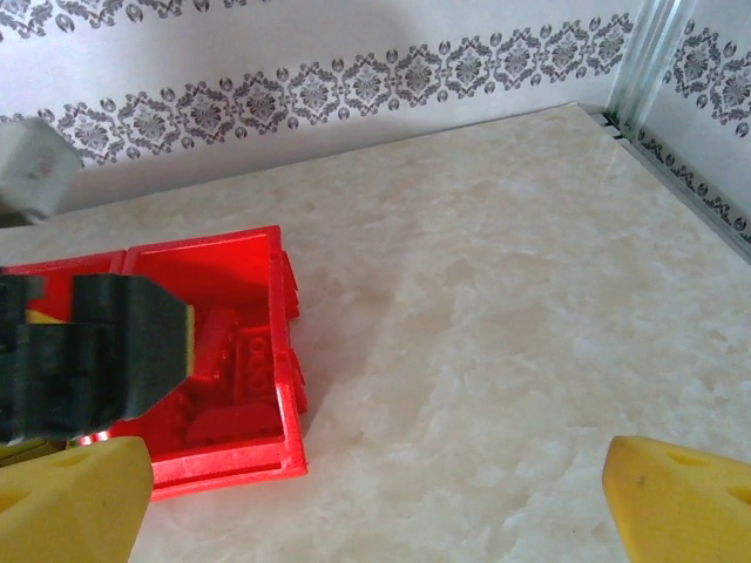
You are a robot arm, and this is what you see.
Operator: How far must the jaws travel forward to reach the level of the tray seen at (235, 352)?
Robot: Estimated 0.232 m.
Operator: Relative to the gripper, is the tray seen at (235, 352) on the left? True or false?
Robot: true
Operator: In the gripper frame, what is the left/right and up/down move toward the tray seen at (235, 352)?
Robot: Move the gripper 0.108 m to the left and 0.129 m down.
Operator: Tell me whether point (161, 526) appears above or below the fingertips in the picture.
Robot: Point (161, 526) appears below the fingertips in the picture.
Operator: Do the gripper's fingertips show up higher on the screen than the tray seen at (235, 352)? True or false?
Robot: False.
